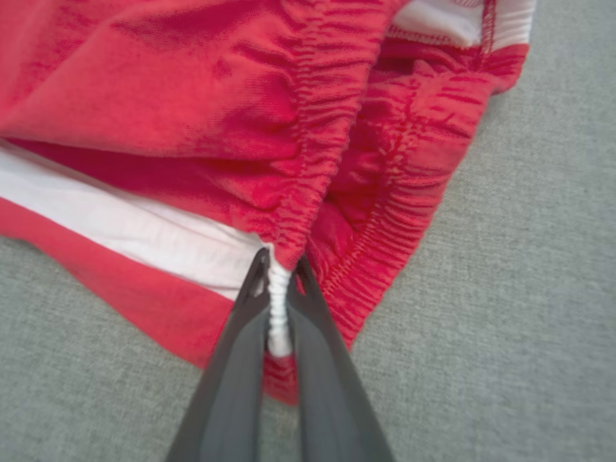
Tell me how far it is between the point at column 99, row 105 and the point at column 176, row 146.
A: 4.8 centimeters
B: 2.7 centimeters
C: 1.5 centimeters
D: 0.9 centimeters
B
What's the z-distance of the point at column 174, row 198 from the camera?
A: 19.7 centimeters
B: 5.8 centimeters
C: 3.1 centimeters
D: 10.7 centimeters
D
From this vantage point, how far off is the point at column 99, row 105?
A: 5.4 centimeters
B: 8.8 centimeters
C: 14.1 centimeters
B
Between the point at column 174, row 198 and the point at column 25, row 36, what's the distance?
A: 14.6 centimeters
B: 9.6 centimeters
B
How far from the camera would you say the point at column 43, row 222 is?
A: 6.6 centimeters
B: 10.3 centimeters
B
